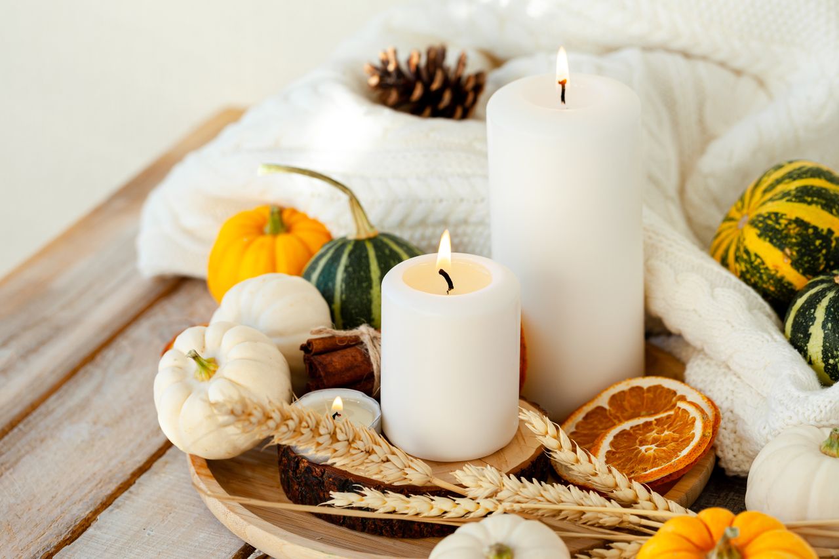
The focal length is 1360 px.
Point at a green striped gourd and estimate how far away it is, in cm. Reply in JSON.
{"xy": [352, 263], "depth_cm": 72.3}
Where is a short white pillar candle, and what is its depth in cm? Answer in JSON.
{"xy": [449, 356], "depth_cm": 59.4}
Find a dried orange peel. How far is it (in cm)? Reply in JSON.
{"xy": [647, 427], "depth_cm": 64.5}
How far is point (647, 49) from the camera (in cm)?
85.7
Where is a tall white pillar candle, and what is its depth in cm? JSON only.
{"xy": [569, 229], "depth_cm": 64.6}
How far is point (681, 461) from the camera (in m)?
0.618
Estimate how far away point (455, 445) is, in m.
0.611
